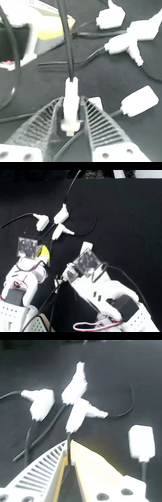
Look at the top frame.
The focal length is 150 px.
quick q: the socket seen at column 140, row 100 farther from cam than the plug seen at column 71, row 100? Yep
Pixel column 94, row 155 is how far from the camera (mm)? 72 mm
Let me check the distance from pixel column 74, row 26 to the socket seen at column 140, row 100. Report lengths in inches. 7.6 in
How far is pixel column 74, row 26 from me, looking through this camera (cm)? 31.4 cm
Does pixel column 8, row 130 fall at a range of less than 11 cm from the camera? Nope
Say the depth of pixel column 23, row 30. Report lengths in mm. 129 mm
